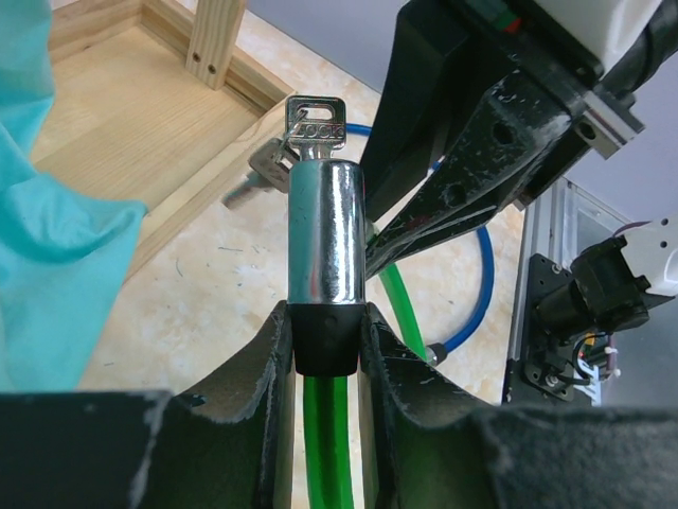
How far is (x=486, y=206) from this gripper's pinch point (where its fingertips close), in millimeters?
84

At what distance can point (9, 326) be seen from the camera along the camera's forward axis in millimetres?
291

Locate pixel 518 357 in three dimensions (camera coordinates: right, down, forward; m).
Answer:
(0.210, 0.121, 0.540)

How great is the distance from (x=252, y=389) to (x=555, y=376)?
542 mm

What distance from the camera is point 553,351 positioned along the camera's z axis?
55.1 centimetres

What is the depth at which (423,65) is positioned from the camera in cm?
14.2

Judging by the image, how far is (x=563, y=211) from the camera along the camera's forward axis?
28.76 inches

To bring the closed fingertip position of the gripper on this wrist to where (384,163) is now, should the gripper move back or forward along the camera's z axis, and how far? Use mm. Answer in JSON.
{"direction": "forward", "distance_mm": 29}

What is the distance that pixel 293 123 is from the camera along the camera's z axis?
13.4 cm

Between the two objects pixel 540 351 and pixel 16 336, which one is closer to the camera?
pixel 16 336

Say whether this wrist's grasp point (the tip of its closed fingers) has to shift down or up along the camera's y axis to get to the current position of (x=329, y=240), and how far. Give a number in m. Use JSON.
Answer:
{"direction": "up", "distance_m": 0.023}

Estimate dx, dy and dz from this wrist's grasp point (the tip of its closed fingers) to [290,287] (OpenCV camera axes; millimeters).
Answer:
(-10, -10, -26)

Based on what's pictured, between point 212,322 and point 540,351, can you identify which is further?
point 540,351

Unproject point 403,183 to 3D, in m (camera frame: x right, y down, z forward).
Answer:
(0.028, -0.031, 0.200)

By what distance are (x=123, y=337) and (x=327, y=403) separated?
302mm

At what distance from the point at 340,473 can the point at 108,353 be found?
0.295m

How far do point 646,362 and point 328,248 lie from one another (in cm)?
68.1

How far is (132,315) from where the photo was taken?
0.382m

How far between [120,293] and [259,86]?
288 millimetres

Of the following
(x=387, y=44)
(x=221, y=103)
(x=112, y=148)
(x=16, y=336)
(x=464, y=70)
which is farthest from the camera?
(x=387, y=44)

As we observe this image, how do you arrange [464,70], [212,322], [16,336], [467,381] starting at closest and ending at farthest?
[464,70] < [16,336] < [212,322] < [467,381]

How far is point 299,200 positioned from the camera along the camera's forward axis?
12.3 centimetres

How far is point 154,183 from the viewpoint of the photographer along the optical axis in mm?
446

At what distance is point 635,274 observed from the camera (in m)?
0.456

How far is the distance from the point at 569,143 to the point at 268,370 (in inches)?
5.04

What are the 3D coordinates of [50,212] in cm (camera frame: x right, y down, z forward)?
(-22.2, -3.2, 34.5)

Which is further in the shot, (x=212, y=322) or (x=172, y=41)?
(x=172, y=41)
